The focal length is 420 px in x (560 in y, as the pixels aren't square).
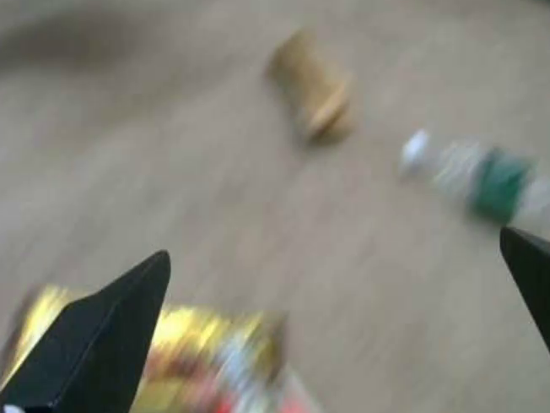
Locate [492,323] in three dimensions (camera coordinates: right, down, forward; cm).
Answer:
(21.2, 8.5, 39.0)

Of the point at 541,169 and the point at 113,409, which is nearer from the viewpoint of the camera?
the point at 113,409

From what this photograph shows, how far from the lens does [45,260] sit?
384 millimetres

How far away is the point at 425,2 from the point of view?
99.9cm

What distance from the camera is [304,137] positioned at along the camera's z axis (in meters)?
0.558

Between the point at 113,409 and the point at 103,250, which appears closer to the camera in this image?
the point at 113,409

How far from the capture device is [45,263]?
1.252 ft

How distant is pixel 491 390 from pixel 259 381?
0.657ft

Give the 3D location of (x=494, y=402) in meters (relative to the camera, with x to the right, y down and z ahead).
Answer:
(0.186, 0.124, 0.337)

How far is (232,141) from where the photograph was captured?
532 mm

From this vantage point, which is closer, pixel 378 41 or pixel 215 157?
pixel 215 157

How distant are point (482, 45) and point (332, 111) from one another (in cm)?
51.4

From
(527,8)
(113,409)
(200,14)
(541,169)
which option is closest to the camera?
(113,409)

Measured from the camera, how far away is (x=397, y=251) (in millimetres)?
438

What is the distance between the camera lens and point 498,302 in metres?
0.407

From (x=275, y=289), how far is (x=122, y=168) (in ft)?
0.691

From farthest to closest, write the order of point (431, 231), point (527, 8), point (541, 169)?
point (527, 8), point (541, 169), point (431, 231)

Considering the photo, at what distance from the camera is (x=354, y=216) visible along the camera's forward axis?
0.466 m

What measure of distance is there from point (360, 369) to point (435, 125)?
379 mm

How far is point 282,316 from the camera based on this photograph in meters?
0.371

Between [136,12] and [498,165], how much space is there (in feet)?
2.041

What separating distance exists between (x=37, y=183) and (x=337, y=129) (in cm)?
35.7

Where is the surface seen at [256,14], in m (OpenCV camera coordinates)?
(-0.035, -0.279, 0.809)
